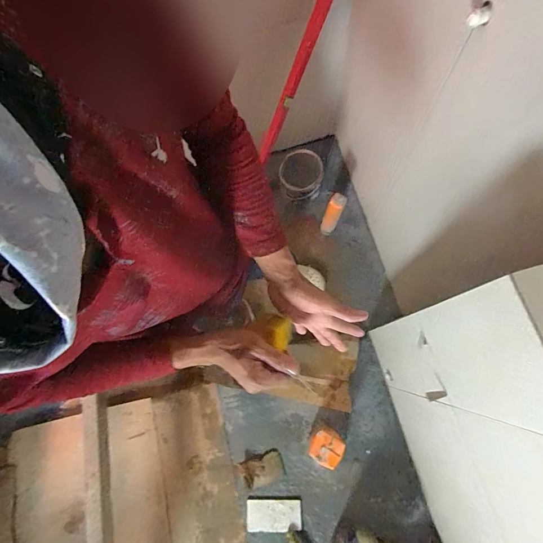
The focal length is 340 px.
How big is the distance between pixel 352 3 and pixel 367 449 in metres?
1.467

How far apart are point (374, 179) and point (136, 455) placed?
1.424 meters

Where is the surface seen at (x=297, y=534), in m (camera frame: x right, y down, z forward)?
(0.092, 0.921, 1.185)

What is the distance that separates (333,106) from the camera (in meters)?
1.389

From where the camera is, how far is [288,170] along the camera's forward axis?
1388 millimetres

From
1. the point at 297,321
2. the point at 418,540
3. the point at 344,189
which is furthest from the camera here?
the point at 344,189

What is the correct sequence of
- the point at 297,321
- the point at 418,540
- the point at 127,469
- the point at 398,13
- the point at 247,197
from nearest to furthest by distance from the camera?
the point at 247,197 < the point at 297,321 < the point at 398,13 < the point at 418,540 < the point at 127,469

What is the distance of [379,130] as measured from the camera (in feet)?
4.247

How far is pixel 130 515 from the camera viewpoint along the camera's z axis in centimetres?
123.3

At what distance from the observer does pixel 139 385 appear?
52.43 inches

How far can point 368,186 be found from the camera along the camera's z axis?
141.8 cm

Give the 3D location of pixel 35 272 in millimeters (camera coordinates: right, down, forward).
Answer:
(-105, 1, 151)

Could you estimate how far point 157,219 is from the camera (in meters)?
0.280

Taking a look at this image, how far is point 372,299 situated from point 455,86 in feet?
2.648

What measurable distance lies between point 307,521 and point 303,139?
154.9cm

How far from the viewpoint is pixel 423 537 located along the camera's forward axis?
110.3 cm

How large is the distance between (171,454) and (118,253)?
4.155ft

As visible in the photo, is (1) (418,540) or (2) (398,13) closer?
(2) (398,13)

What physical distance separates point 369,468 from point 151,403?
84.5 cm

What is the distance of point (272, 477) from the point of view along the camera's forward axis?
1.225 meters

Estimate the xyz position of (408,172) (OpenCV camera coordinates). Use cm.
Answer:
(50.9, -36.7, 125.5)

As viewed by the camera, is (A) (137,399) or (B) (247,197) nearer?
(B) (247,197)

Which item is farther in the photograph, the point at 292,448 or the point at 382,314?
the point at 382,314
